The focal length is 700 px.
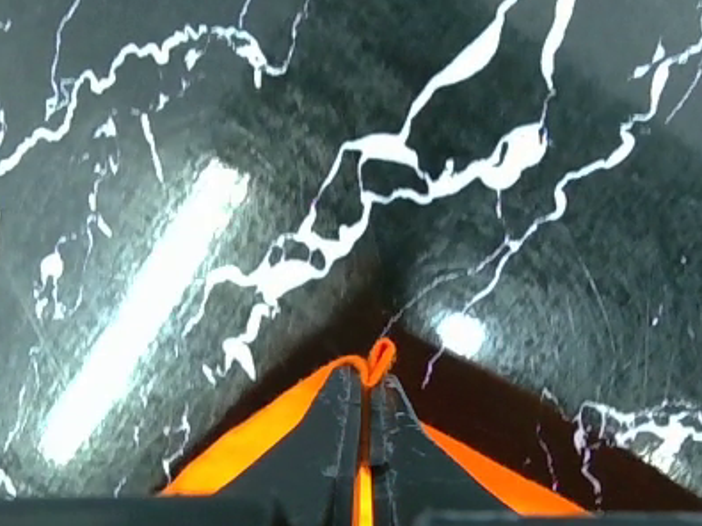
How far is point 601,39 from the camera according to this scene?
0.608 ft

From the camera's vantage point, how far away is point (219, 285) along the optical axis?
197mm

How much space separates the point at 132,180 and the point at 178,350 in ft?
0.163

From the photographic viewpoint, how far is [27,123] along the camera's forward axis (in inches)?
7.49

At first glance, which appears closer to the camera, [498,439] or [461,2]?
[461,2]

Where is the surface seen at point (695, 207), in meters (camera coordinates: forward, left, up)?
(0.193, -0.097, 0.016)

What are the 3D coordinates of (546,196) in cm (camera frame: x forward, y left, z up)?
(19.2, -5.4, 1.8)

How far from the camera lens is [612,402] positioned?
203 mm

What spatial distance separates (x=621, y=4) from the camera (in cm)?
18.4

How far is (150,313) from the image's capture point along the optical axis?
0.199m

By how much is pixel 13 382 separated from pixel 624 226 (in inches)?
7.17

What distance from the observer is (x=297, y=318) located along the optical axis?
7.83 inches

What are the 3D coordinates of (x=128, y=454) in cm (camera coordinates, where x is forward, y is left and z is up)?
(20.7, 6.7, -5.8)

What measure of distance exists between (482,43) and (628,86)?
0.136ft

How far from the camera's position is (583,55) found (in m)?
0.186

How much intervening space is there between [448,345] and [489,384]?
1.7 cm

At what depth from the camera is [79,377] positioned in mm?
203

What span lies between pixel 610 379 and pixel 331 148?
0.348 feet
